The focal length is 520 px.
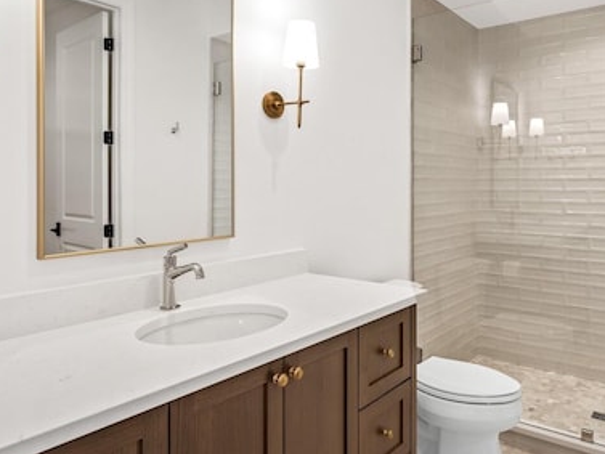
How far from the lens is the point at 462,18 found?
2.67 metres

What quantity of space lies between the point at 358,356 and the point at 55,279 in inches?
31.2

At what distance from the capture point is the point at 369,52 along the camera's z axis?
2374mm

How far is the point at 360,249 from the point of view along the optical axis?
2339 mm

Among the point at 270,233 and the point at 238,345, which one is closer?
the point at 238,345

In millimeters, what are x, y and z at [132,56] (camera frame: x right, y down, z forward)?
(-475, -486, 1520)

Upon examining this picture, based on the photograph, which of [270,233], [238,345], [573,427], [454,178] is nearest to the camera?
[238,345]

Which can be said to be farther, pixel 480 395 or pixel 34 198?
pixel 480 395

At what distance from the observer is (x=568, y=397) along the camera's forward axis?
247cm

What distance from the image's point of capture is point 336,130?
2.19m

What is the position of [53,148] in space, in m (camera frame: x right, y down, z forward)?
(-0.61, -0.20, 1.37)

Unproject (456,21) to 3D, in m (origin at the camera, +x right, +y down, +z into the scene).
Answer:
(0.84, -1.12, 2.70)

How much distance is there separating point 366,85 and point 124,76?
1189 millimetres

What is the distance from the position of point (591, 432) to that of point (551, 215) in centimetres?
104

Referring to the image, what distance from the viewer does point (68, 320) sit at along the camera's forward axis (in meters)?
1.39

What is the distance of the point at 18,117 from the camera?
1.30 meters

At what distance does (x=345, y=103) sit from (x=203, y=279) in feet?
3.36

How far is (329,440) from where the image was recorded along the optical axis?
1.34 m

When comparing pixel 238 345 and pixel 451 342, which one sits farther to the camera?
pixel 451 342

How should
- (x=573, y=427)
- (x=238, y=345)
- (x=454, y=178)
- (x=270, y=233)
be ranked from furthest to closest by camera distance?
(x=454, y=178)
(x=573, y=427)
(x=270, y=233)
(x=238, y=345)

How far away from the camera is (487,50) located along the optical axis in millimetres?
2614

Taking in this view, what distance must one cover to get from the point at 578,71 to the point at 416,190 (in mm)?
1009

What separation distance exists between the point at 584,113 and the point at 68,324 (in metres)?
2.38
